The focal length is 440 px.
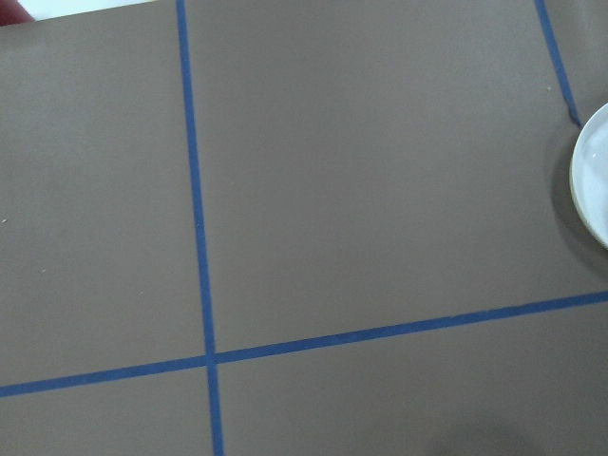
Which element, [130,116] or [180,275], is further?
[130,116]

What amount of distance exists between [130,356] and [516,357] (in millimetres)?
371

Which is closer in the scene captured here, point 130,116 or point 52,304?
point 52,304

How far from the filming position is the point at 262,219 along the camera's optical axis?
45.4 centimetres

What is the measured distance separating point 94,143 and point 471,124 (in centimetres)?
40.5

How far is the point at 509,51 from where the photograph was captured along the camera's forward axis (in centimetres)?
48.5

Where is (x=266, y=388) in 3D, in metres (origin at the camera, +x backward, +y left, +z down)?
(-0.421, 0.036, 0.151)

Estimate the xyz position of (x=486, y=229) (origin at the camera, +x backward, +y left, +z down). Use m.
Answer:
(-0.446, -0.185, 0.000)

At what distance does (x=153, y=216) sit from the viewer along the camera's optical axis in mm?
458

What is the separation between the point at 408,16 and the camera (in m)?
0.496

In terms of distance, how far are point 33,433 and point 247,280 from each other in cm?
24.8

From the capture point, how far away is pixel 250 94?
1.583 ft

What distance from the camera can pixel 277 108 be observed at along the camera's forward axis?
1.569 ft

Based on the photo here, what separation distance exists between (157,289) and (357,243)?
20.7cm

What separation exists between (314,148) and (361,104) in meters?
0.072

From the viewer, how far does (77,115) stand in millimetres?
483

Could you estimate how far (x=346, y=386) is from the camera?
0.419m

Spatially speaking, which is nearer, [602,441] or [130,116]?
[602,441]

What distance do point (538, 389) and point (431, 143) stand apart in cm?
26.0

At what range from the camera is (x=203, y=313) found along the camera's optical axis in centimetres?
43.6

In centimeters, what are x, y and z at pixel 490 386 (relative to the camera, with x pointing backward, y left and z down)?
(-41.5, -17.6, 14.7)
